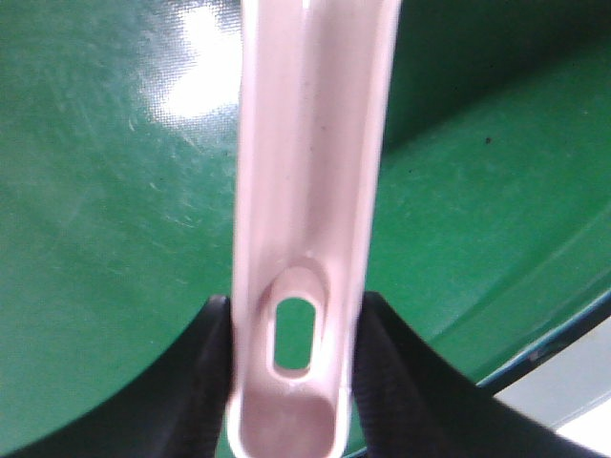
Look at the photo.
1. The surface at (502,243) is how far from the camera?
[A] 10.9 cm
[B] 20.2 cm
B
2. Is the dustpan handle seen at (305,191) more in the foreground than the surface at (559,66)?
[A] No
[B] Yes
B
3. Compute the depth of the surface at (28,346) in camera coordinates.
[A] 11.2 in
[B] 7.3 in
A
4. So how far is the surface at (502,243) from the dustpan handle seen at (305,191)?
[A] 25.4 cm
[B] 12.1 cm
B
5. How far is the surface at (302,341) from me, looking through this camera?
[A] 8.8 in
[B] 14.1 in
A
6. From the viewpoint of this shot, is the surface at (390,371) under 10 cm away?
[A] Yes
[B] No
A
